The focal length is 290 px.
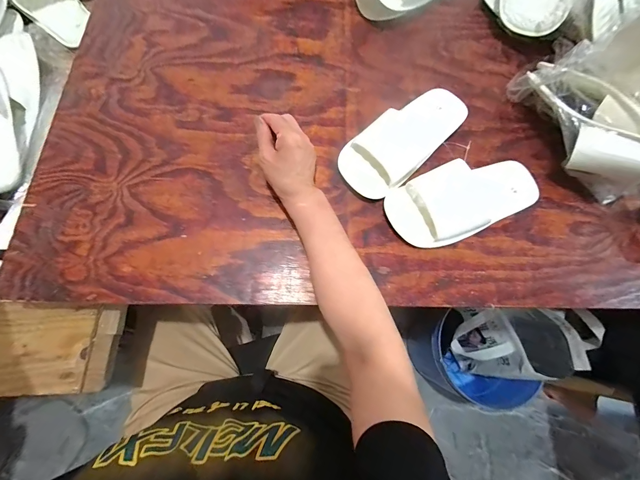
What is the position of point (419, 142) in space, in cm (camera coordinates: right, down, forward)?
(14.7, -14.5, 43.0)

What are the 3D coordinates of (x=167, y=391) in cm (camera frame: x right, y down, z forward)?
(-25.4, 25.3, 48.5)

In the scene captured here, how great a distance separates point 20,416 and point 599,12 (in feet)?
5.272

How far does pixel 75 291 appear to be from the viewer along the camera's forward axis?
0.361 m

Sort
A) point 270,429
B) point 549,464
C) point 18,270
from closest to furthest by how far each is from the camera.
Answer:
point 270,429
point 18,270
point 549,464

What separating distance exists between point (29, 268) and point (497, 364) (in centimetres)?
95.4

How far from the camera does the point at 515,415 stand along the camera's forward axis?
954mm

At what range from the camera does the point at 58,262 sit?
0.369m

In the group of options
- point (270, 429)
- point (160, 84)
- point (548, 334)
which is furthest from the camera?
point (548, 334)

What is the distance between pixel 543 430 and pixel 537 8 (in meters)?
1.163

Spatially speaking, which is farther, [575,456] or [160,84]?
[575,456]

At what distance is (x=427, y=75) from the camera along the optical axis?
502 millimetres

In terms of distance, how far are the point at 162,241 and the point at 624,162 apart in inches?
24.03

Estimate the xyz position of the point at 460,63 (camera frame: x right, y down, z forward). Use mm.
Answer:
(252, -316, 520)

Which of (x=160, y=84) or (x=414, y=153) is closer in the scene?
(x=414, y=153)

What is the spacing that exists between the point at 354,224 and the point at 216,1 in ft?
1.616

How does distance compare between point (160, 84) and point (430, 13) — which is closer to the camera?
point (160, 84)

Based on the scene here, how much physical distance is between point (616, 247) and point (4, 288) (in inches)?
32.28

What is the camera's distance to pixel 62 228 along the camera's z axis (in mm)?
381

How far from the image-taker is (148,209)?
0.395 m

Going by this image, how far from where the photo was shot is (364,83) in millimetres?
493

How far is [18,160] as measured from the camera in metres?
0.443

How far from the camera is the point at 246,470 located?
0.230m
